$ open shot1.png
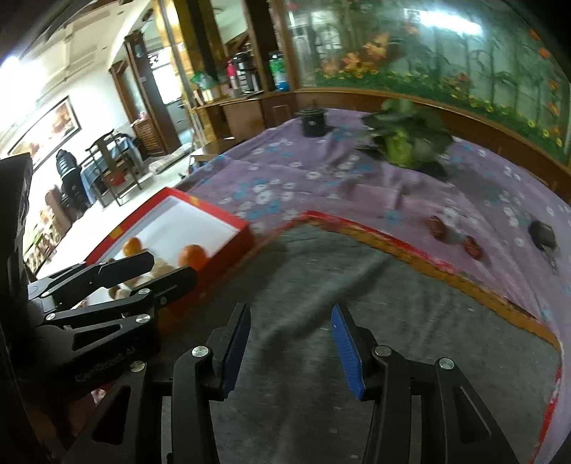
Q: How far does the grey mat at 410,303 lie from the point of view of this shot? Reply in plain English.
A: 168 millimetres or so.
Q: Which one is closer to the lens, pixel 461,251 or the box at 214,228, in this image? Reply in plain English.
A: Pixel 461,251 is nearer.
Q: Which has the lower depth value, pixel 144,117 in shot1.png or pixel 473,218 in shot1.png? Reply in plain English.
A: Pixel 473,218 in shot1.png is the nearer one.
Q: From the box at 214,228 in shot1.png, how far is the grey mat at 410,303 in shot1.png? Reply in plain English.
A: ~246 millimetres
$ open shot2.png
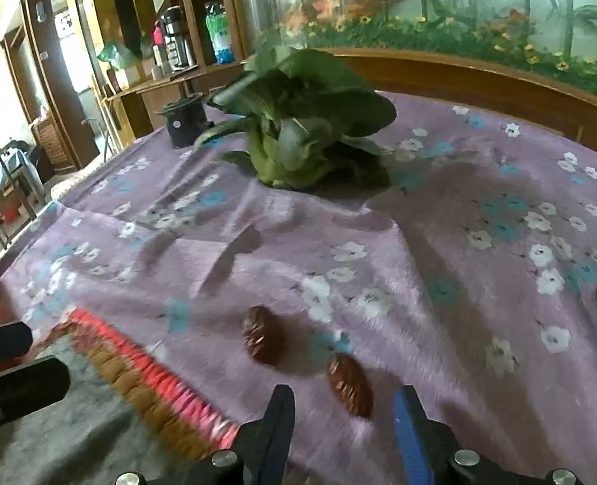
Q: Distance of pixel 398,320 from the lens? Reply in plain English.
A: The depth is 136 millimetres.
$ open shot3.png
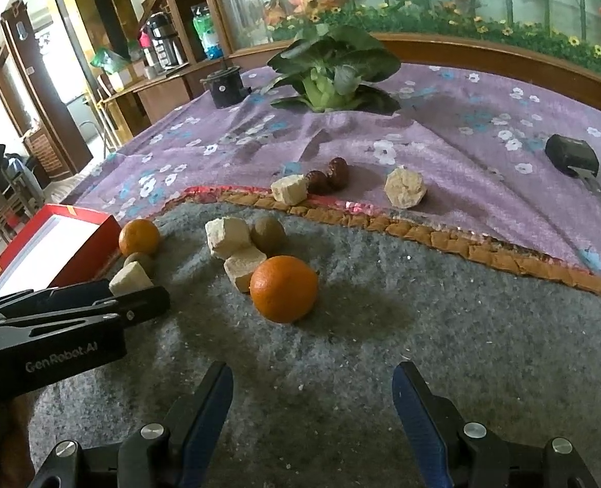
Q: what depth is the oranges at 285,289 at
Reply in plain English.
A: Maybe 146 millimetres.
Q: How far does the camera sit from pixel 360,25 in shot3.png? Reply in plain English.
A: About 1024 millimetres.
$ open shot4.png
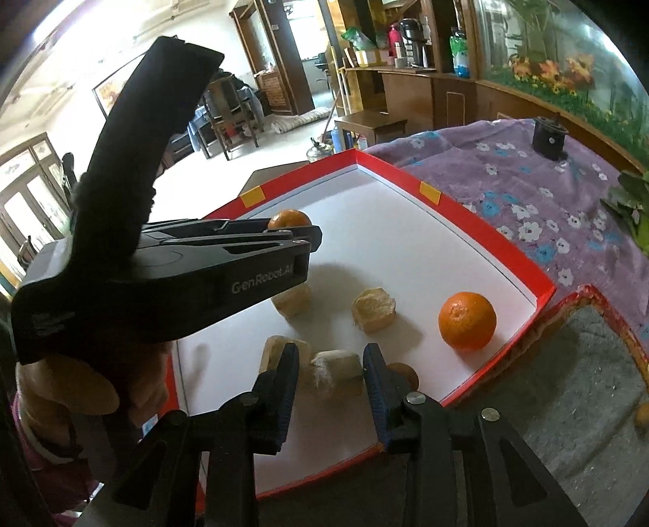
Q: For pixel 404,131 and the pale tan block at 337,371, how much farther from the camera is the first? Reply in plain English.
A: Just about 1006 millimetres.
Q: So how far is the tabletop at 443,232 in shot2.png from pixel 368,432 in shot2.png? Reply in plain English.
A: Estimated: 142 millimetres.
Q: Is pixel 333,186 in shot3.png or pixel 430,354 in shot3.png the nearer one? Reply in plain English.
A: Pixel 430,354 in shot3.png is nearer the lens.
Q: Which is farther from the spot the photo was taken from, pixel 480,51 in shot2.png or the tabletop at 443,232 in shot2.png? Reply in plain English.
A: That's pixel 480,51 in shot2.png.
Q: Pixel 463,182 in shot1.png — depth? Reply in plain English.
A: Approximately 267 millimetres.
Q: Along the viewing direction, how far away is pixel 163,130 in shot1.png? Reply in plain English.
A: Maybe 2756 millimetres.
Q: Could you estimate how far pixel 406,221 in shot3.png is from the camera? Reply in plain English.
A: It's roughly 192 millimetres from the lens.
